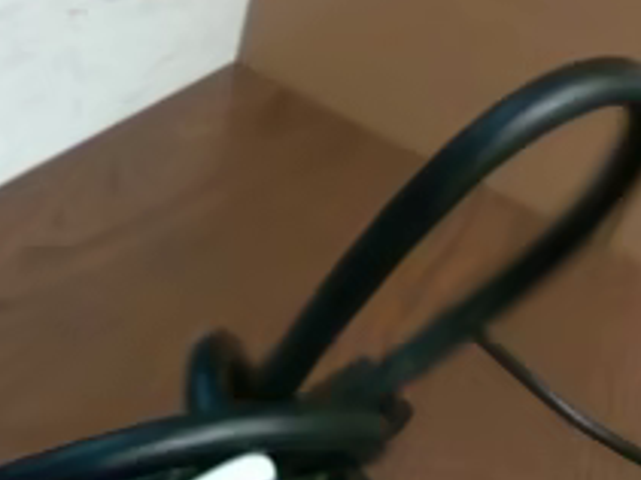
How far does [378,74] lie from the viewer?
3.164 feet

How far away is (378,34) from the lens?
0.946m

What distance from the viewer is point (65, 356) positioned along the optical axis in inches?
25.01

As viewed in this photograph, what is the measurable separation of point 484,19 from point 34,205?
0.427 meters

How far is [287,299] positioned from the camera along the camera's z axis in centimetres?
74.5

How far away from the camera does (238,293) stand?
2.413 feet

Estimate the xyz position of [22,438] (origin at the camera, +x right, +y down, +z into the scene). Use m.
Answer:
(-0.177, 0.117, 0.574)

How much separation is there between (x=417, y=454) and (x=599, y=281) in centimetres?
31.3

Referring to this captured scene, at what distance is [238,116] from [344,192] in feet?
0.453

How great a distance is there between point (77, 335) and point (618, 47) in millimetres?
509

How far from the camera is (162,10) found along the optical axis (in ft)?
2.803

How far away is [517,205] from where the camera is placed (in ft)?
3.122

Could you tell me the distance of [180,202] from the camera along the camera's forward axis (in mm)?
810

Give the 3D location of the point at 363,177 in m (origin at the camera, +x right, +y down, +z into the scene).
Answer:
(0.037, -0.058, 0.919)

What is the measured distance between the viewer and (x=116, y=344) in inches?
25.92

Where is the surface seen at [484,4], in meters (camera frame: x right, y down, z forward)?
(0.143, -0.209, 0.883)
